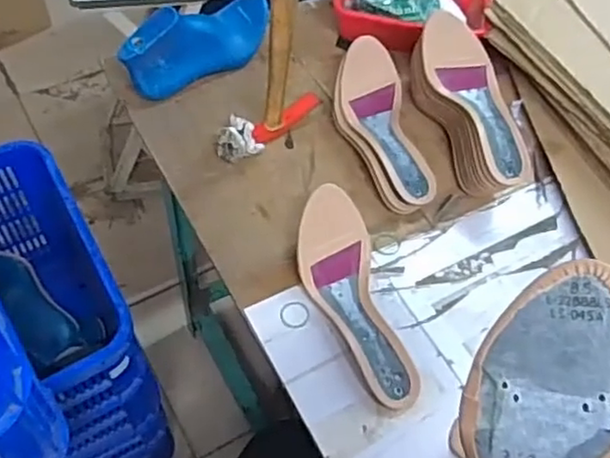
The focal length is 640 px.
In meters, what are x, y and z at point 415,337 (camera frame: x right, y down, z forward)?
(0.118, 0.116, 0.687)

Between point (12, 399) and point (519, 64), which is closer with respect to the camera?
point (12, 399)

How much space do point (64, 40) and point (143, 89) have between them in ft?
4.803

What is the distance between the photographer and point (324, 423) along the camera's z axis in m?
0.627

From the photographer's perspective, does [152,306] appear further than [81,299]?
Yes

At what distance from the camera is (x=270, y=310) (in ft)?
2.285

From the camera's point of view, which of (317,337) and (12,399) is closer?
(12,399)

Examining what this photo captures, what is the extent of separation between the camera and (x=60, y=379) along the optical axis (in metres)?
0.803

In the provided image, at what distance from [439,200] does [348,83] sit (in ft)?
0.637

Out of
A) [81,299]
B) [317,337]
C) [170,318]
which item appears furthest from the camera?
[170,318]

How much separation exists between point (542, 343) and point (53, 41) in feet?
6.931

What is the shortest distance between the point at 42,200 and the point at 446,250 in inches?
29.76

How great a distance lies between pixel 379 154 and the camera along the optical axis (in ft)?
2.604

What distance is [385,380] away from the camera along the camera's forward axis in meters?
0.650

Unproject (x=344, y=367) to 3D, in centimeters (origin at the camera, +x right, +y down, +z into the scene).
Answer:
(4.1, 14.2, 66.1)

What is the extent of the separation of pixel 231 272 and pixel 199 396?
85.1 centimetres

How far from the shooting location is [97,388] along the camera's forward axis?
890 mm

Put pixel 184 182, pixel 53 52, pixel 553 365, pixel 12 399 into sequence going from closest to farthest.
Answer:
1. pixel 553 365
2. pixel 12 399
3. pixel 184 182
4. pixel 53 52

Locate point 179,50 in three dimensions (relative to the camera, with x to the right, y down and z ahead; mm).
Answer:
(-165, -235, 848)

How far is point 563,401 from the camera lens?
1.086 ft

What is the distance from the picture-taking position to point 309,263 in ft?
2.306

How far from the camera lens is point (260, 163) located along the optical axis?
81.3cm

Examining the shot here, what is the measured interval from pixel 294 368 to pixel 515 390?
34.4 cm
